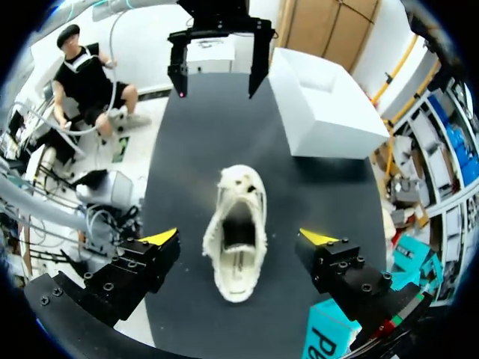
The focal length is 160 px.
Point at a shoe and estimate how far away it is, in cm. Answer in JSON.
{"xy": [236, 258], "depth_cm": 27.0}
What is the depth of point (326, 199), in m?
0.352
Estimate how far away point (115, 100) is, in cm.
91.8
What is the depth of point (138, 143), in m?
1.200
